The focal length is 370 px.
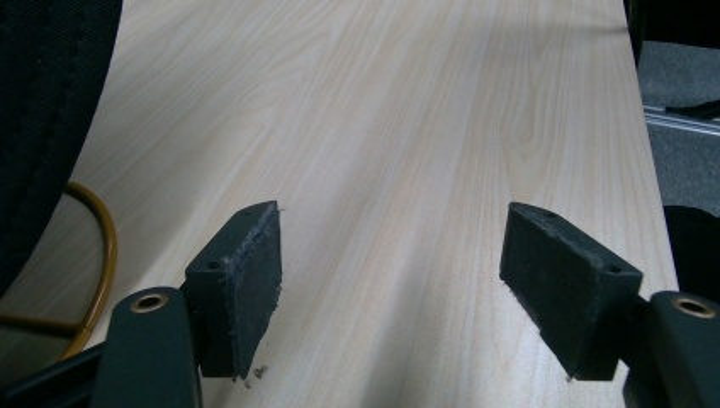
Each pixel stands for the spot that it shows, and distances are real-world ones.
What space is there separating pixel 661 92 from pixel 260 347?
1650 mm

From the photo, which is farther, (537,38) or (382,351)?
(537,38)

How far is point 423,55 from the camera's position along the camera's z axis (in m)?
0.285

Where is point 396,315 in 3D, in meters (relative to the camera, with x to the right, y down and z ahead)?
(0.016, 0.048, 0.160)

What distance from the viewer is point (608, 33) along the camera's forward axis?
0.298m

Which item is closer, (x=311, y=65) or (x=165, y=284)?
(x=165, y=284)

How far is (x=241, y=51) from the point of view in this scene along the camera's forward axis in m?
0.296

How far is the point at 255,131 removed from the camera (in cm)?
23.6

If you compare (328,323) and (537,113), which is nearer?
(328,323)

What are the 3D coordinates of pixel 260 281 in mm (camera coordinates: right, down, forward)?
(-24, 18, 89)

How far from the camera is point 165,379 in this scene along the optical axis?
0.169ft

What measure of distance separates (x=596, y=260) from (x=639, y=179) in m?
0.170

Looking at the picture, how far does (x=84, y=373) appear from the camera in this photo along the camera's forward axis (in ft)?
0.199

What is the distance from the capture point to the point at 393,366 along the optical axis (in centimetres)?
14.7

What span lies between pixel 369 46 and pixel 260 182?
0.156m

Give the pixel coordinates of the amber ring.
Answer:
(97, 255)

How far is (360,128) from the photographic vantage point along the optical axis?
0.235 meters

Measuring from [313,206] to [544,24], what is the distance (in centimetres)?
26.2
